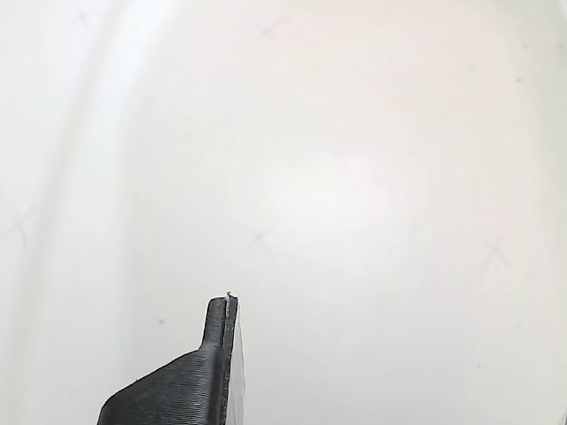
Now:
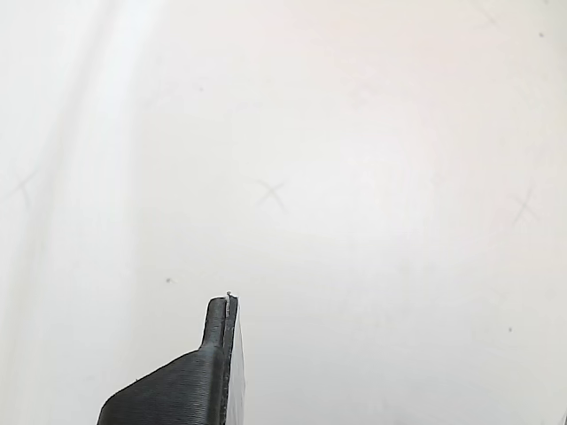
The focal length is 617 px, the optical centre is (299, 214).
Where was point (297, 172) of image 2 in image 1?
[282, 219]
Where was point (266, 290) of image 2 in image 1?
[253, 332]
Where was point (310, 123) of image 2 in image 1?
[294, 171]
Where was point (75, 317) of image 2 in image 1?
[74, 354]
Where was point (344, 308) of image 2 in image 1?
[325, 349]
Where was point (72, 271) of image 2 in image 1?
[69, 310]
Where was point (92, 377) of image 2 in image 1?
[91, 411]
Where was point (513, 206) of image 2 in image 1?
[484, 252]
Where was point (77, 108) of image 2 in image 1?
[70, 149]
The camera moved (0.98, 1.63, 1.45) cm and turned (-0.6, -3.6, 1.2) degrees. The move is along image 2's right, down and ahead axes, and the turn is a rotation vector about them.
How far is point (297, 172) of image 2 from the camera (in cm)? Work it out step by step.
In image 1: (282, 219)
Lens distortion: small
With the camera's turn undone = (282, 219) rotated by (0.6, 3.6, -1.2) degrees = (321, 212)
Disparity in y = 212 − 172 = 40 px
Pixels from centre = 212 − 214 = -2 px
Depth = (focal length × move down − pixels from centre × move ahead) / disparity = (617 × 1.63 − (-2) × 1.45) / 40 = (1005.71 − (-2.9)) / 40 = 1008.61 / 40 = 25.2 cm
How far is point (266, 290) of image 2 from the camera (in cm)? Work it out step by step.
In image 1: (253, 332)
Lens distortion: small
With the camera's turn undone = (253, 332) rotated by (0.6, 3.6, -1.2) degrees = (294, 326)
Disparity in y = 326 − 290 = 36 px
Pixels from centre = 326 − 214 = 112 px
Depth = (focal length × move down − pixels from centre × move ahead) / disparity = (617 × 1.63 − 112 × 1.45) / 36 = (1005.71 − 162.4) / 36 = 843.31 / 36 = 23.4 cm
